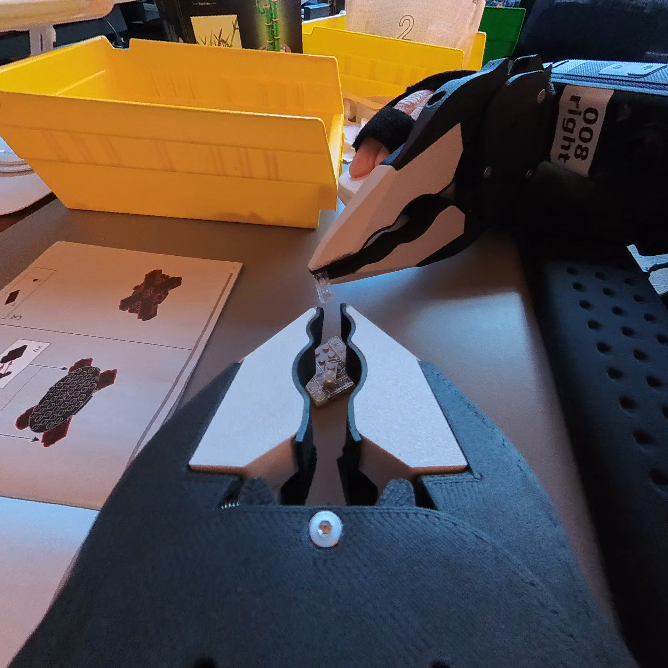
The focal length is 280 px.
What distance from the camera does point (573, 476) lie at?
0.17m

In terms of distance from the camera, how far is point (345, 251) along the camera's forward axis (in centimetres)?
14.9

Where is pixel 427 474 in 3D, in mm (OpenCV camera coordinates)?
(21, 32, 63)

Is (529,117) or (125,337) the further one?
(125,337)

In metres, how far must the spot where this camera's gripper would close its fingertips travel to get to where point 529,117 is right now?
0.15

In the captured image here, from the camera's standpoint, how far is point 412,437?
0.231ft

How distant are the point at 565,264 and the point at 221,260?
1.039 feet

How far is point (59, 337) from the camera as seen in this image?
0.659ft

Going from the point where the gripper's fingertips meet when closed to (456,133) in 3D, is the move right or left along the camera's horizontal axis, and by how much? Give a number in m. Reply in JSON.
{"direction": "right", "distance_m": 0.063}

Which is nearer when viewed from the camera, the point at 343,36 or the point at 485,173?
the point at 485,173

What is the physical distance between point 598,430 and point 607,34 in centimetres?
113.0

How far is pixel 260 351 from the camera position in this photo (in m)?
0.10

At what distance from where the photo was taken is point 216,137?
0.739 ft

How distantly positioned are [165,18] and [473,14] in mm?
518

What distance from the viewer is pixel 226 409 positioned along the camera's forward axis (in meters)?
0.08

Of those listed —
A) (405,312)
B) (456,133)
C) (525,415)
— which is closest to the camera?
(456,133)

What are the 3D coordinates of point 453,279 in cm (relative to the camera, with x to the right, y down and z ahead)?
(11.3, -5.1, 26.6)

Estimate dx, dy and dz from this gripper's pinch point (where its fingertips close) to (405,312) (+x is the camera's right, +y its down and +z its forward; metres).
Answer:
(0.061, -0.004, 0.085)

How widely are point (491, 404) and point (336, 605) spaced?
18.5 centimetres

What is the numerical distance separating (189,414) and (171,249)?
0.24 metres

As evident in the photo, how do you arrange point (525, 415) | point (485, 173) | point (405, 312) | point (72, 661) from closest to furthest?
point (72, 661), point (485, 173), point (525, 415), point (405, 312)

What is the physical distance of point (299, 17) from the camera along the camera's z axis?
423 millimetres

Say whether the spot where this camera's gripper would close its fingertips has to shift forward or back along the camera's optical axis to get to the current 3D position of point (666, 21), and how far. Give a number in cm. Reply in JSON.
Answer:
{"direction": "forward", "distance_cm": 51.3}

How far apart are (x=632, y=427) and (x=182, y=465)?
0.772ft

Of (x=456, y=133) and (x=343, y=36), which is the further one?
(x=343, y=36)

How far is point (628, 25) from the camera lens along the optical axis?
0.69m

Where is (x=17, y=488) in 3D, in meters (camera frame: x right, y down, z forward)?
(-0.164, 0.080, 0.145)
